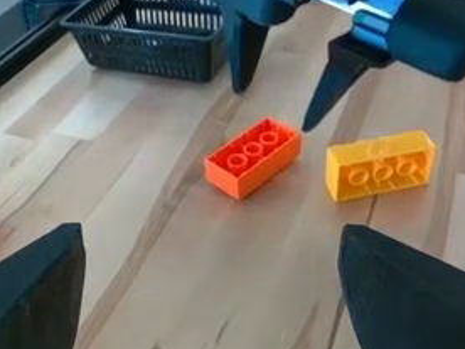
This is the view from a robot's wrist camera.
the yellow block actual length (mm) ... 69
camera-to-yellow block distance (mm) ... 343
